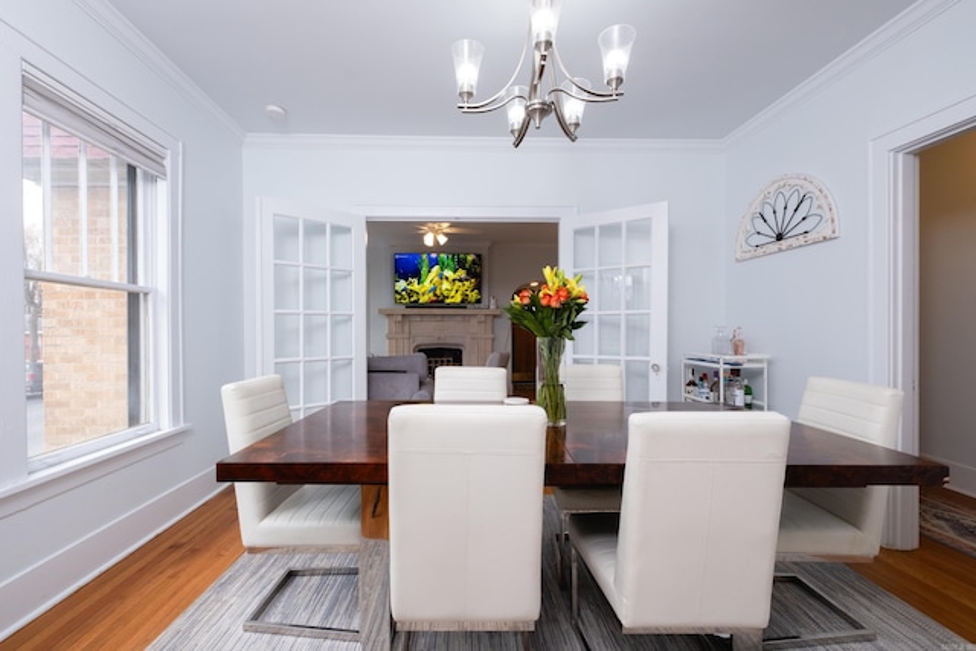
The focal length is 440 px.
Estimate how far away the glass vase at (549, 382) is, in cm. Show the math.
Edge pixels: (550, 337), (551, 426)
Real size: about 34.4 cm
Apparent size = sqrt((551 - 550)^2 + (426 - 337)^2) = 89 px
Depth = focal length * real size / apparent size = 440 * 34.4 / 89 = 170.1 cm
